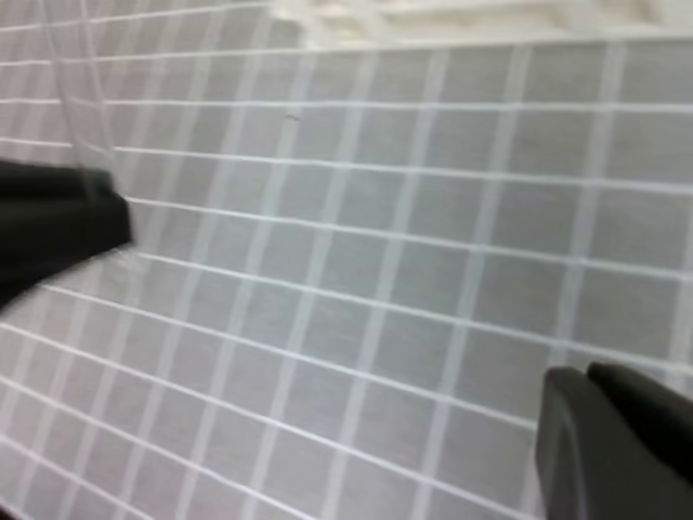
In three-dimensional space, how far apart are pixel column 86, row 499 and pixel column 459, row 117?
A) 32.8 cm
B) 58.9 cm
A
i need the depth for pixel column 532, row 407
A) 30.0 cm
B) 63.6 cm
A
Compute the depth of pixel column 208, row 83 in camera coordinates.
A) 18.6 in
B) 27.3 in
A
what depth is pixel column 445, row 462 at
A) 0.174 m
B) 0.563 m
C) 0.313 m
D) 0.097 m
C
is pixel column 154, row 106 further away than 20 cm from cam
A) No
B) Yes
B
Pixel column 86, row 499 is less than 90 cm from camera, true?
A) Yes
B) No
A
